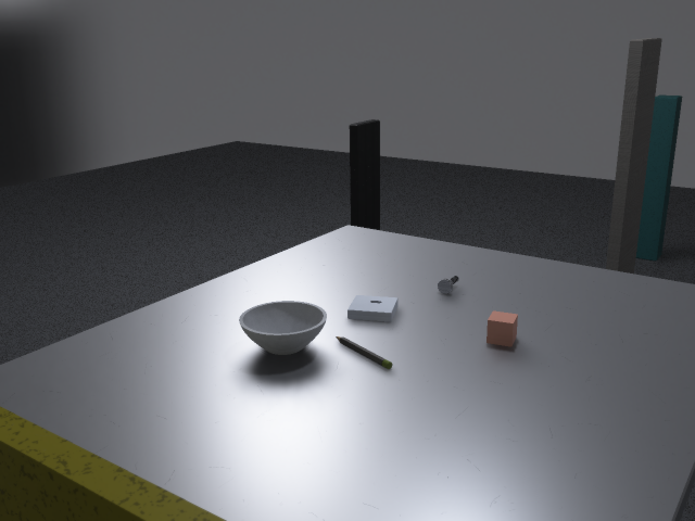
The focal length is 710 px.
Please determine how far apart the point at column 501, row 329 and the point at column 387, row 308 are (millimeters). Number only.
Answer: 175
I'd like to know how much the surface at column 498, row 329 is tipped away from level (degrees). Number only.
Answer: 90
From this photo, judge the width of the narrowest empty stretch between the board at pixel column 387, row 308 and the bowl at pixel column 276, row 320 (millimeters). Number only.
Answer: 72
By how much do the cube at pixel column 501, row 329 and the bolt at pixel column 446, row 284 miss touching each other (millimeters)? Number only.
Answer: 150
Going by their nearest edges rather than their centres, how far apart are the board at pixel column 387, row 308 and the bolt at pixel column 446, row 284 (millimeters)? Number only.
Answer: 86
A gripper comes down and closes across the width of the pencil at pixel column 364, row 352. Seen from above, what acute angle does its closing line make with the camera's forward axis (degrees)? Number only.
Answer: 52
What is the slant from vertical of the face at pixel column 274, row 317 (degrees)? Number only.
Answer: 36
